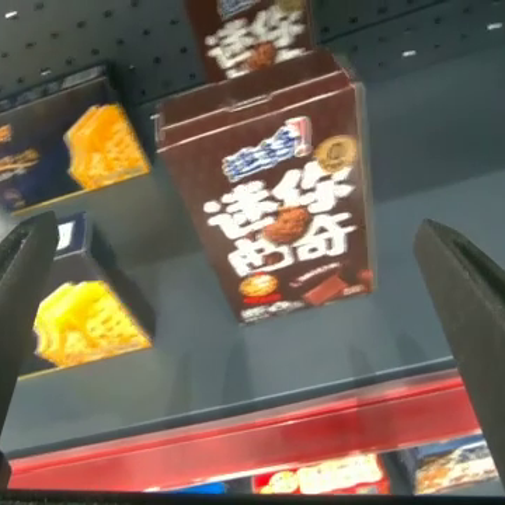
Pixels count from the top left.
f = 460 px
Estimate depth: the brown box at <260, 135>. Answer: 20.4 centimetres.
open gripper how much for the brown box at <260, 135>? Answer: It's about 8.9 centimetres across.
